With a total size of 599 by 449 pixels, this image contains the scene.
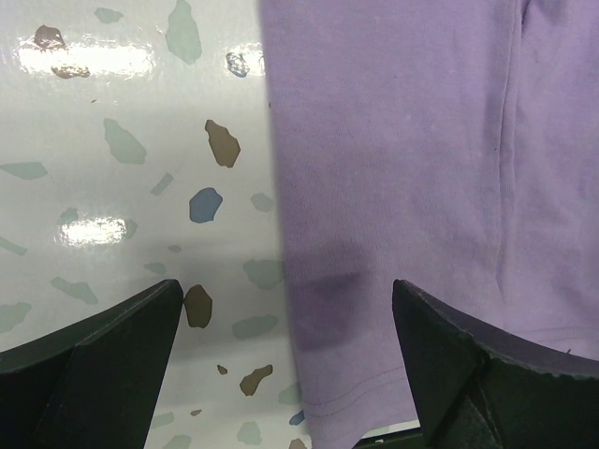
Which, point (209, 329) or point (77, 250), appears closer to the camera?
point (77, 250)

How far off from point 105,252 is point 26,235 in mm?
28

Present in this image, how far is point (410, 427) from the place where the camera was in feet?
0.667

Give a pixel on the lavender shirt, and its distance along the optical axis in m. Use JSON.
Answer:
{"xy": [422, 140], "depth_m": 0.163}

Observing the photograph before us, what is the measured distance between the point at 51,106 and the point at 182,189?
0.173 feet

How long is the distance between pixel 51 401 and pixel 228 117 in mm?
108

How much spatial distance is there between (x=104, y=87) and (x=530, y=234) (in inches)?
8.12

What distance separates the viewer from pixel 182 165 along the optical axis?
0.144 m

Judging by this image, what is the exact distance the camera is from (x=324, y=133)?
0.153 metres

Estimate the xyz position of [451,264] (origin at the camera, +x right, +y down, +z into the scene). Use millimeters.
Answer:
(73, 18, 182)

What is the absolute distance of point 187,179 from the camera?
0.477 ft

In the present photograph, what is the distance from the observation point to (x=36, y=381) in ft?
0.219

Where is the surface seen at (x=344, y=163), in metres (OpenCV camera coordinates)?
(0.017, -0.028, 0.158)

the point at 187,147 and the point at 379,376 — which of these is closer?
the point at 187,147

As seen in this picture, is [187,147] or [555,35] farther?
[555,35]

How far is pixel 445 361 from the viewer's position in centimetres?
9.4

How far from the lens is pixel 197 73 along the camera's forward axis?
0.137 metres

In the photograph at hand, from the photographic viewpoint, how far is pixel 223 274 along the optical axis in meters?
0.158
